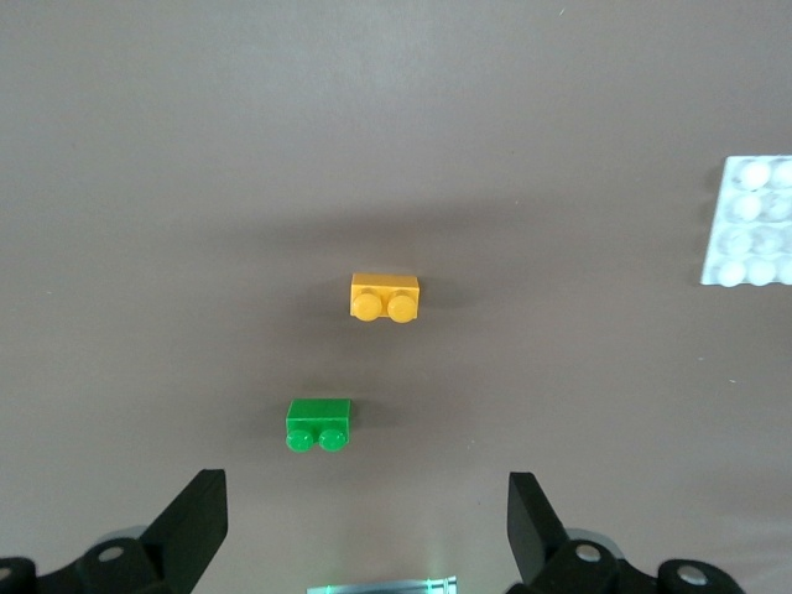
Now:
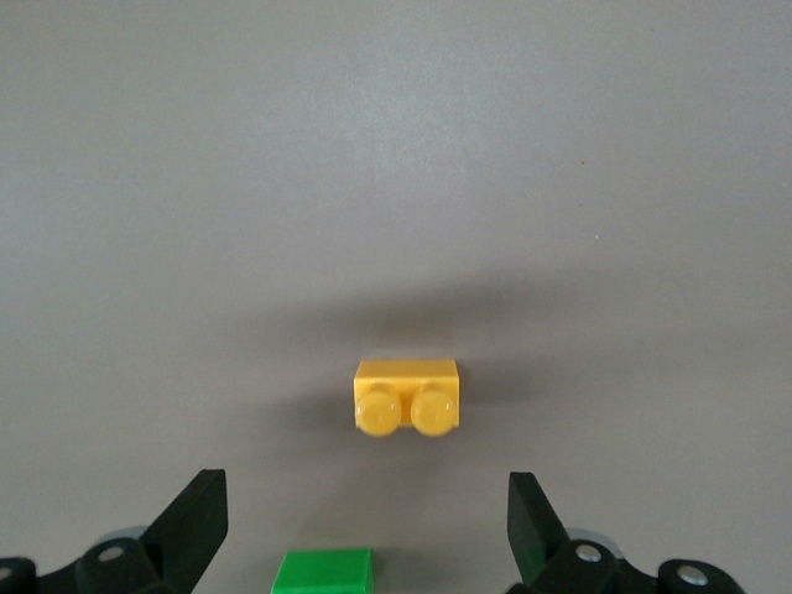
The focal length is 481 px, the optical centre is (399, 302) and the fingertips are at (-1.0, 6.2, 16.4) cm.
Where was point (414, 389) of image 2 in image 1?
[390, 293]
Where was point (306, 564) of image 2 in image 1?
[307, 405]
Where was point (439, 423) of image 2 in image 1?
[405, 315]
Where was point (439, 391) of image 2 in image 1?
[406, 295]
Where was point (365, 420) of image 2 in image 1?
[358, 311]
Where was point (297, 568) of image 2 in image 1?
[302, 407]
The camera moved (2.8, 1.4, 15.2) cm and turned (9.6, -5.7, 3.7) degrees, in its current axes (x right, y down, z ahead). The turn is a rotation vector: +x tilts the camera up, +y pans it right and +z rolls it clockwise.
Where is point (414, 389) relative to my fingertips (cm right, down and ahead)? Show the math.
Match in image 1: (390, 293)
Lens distortion: small
With the camera's turn undone = (390, 293) rotated by (-9.6, 5.7, -3.7) degrees = (440, 373)
Disparity in x = 440 − 414 = 26 px
Pixels from centre = 440 − 399 = 41 px
Depth = (focal length × move right − pixels from centre × move ahead) / disparity = (481 × 2.8 − 41 × 15.2) / 26 = (1346.8 − 623.2) / 26 = 723.6 / 26 = 27.8 cm
Right of the camera = (x − centre x) × depth / focal length = (414 − 399) × 27.8 / 481 = 0.9 cm
Down from the camera = (y − centre y) × depth / focal length = (389 − 302) × 27.8 / 481 = 5.0 cm
Offset = (right, down, depth) − fingertips = (0.9, 5.0, 27.8) − (-1.0, 6.2, 16.4) = (1.9, -1.2, 11.4) cm
Between the fingers? no
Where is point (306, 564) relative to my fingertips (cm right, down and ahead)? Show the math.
Match in image 1: (307, 405)
Lens distortion: small
With the camera's turn undone = (307, 405) rotated by (-9.6, 5.7, -3.7) degrees = (362, 496)
Disparity in y = 496 − 564 = -68 px
Pixels from centre = 496 − 302 = 194 px
Depth = (focal length × move down − pixels from centre × move ahead) / disparity = (481 × 1.4 − 194 × 15.2) / (-68) = (673.4 − 2948.8) / (-68) = -2275.4 / (-68) = 33.5 cm
Right of the camera ≈ -6.6 cm
Down from the camera ≈ 18.5 cm
Offset = (right, down, depth) − fingertips = (-6.6, 18.5, 33.5) − (-1.0, 6.2, 16.4) = (-5.6, 12.3, 17.1) cm
Between the fingers? no
